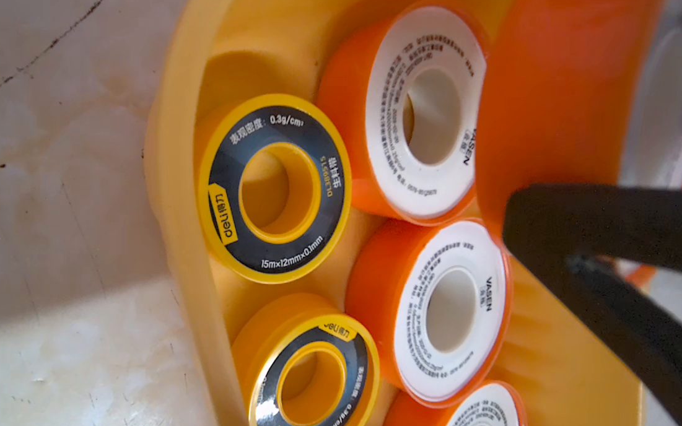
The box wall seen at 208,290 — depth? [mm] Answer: 68
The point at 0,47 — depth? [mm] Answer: 90
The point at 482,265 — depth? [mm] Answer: 184
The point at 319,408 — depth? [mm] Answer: 147
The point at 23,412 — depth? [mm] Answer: 98
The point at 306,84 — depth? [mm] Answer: 145
